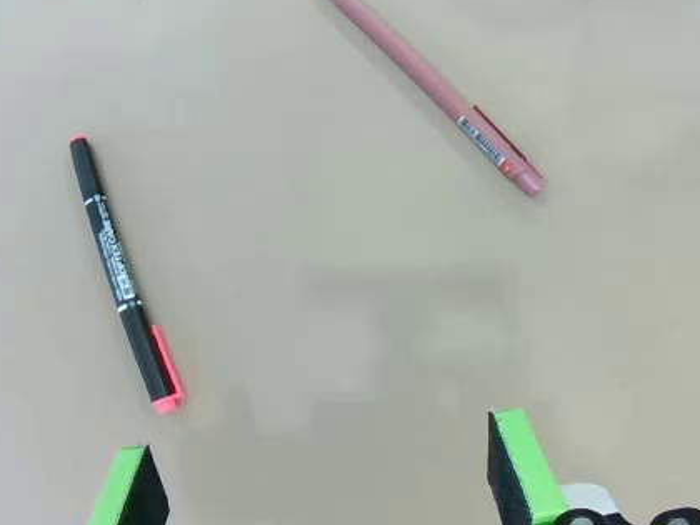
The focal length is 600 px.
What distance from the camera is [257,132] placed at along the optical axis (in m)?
0.27

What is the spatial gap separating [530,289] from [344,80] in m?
0.12

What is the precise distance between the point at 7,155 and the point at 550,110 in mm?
270

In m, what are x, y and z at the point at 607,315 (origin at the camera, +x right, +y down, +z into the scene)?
(0.110, 0.022, 0.241)

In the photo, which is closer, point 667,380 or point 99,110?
point 667,380

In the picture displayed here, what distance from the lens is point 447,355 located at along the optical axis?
247 millimetres

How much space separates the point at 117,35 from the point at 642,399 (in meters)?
0.30

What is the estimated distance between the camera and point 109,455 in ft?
0.84

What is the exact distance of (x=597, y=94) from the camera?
252 millimetres

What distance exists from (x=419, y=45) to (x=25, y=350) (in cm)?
23.8

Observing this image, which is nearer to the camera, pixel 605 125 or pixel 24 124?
pixel 605 125

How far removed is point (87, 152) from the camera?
26.5 cm

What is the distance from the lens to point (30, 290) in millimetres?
269

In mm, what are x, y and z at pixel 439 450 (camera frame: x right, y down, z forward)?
(38, 78, 243)

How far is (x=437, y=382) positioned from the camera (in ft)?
0.81

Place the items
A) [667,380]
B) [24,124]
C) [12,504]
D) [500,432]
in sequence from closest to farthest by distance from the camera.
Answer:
[500,432] → [667,380] → [12,504] → [24,124]

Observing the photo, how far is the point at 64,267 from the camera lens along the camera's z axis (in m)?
0.27
